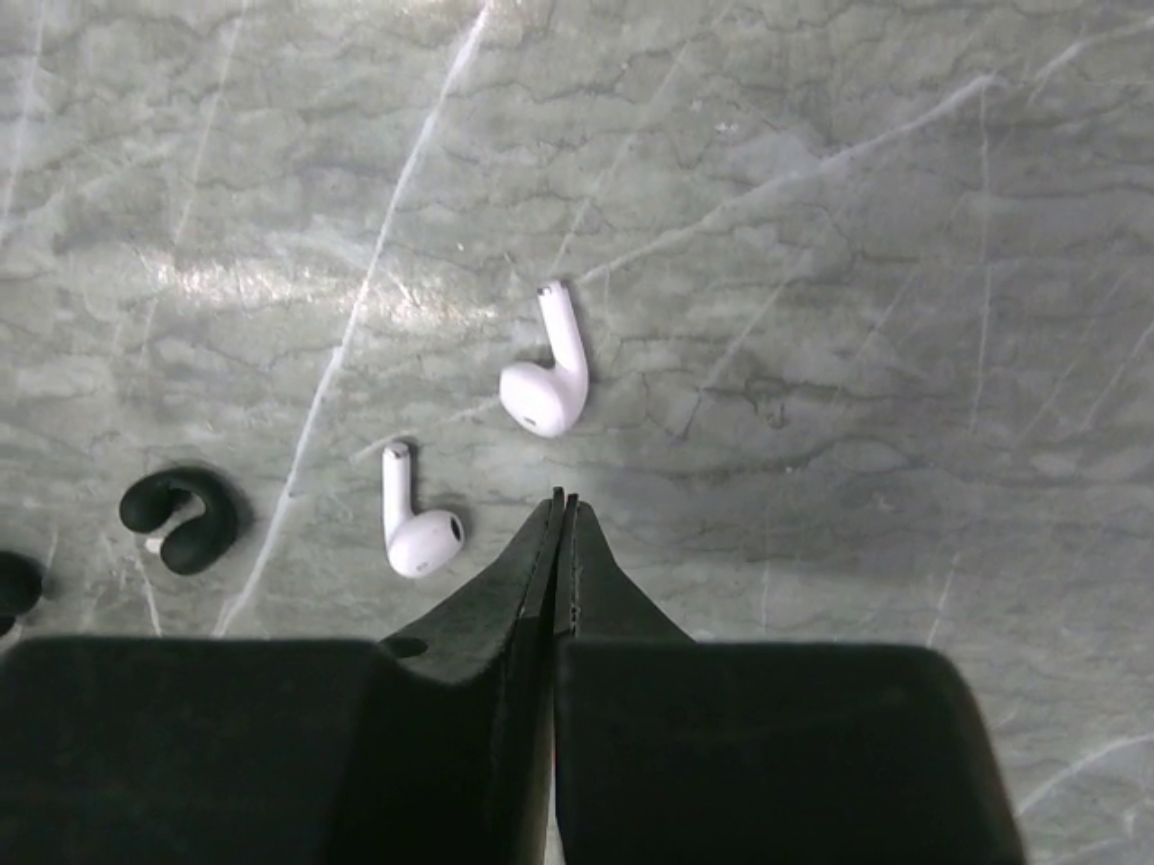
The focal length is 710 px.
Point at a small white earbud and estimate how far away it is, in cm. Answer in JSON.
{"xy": [543, 400], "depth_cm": 15.0}
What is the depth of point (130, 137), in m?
0.142
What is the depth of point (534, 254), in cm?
14.5
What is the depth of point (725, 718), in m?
0.032
